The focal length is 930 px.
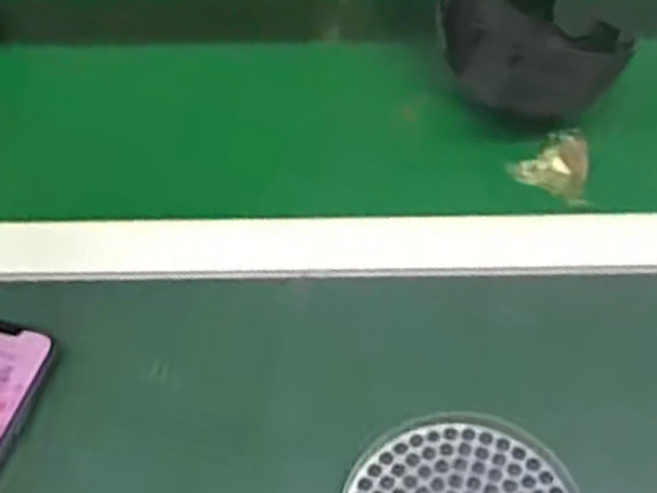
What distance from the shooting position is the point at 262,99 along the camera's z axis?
2.160ft

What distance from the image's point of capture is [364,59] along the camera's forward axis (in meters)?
0.655

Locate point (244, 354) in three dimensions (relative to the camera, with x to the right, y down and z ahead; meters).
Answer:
(-0.046, 0.060, 0.512)

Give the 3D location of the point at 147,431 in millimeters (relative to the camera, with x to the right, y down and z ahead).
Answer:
(-97, 99, 499)

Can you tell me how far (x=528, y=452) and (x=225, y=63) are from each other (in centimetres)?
34.5

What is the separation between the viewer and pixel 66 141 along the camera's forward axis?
63.7 centimetres

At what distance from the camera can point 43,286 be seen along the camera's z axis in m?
0.510

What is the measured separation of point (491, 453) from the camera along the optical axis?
455mm

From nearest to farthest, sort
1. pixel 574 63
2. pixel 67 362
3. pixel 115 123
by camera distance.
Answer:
pixel 67 362, pixel 574 63, pixel 115 123

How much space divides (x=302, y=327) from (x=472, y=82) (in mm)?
215

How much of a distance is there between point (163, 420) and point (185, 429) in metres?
0.013

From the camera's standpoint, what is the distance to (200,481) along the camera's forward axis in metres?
0.500

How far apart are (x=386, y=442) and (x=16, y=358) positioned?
202mm

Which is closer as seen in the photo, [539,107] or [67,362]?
[67,362]

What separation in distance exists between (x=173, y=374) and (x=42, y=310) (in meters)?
0.079

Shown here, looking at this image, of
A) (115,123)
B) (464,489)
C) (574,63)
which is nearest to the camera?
(464,489)

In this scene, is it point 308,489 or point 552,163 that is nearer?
point 308,489

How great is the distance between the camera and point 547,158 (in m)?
0.594

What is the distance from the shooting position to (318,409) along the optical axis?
51.0 cm

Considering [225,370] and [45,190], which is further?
[45,190]

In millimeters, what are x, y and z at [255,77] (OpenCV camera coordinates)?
(-50, -116, 656)

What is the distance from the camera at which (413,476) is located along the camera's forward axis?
449mm

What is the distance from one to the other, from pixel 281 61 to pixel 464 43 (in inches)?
5.05
